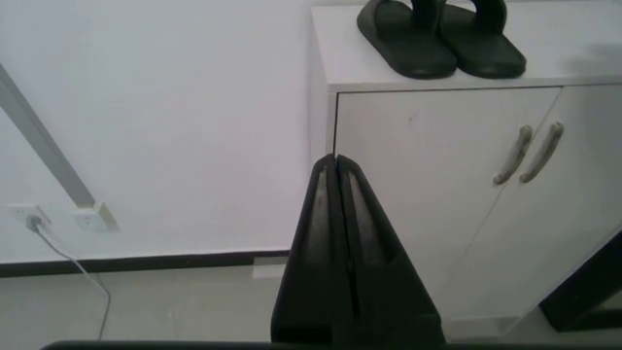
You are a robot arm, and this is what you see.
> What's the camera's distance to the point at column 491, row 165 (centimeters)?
The depth is 43.4 centimeters.
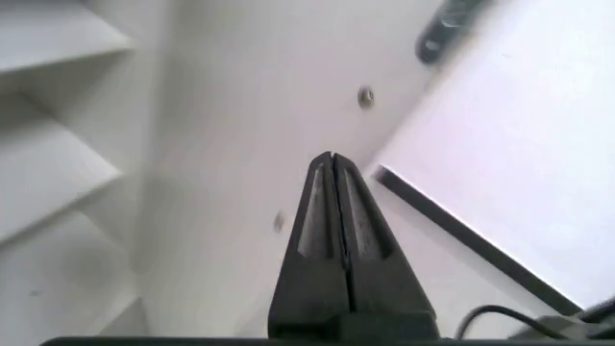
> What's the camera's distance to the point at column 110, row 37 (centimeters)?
The depth is 27.8 centimeters.
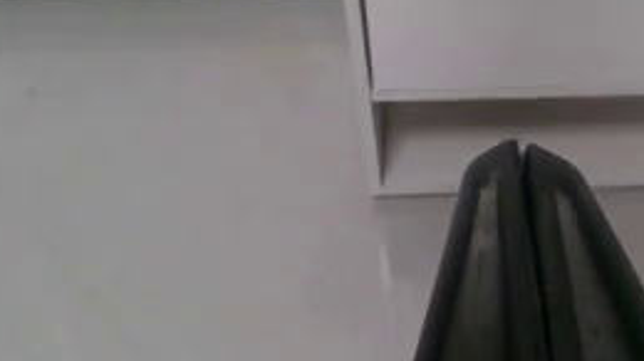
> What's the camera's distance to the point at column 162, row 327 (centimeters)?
The depth is 70.2 centimeters.
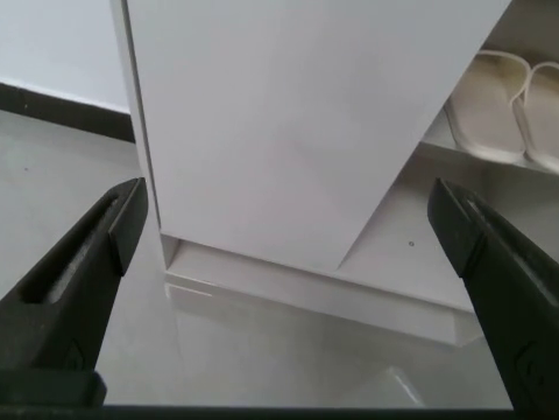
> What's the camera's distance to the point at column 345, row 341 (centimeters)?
The depth is 64.9 centimeters.
